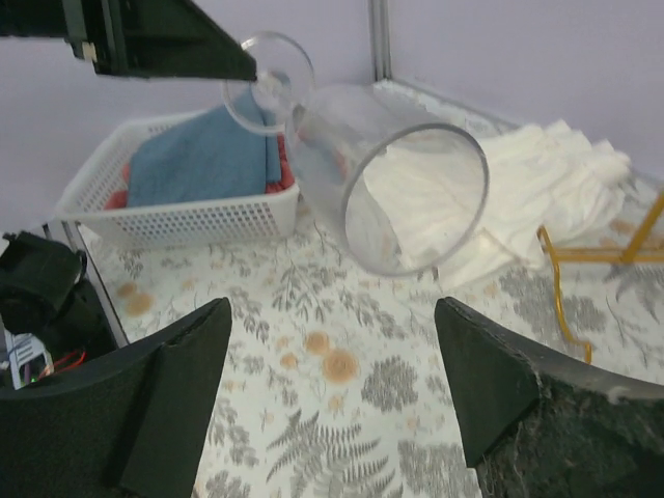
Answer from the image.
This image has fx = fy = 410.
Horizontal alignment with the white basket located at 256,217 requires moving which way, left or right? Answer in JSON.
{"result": "left"}

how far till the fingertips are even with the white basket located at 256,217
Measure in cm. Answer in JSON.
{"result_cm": 30.0}

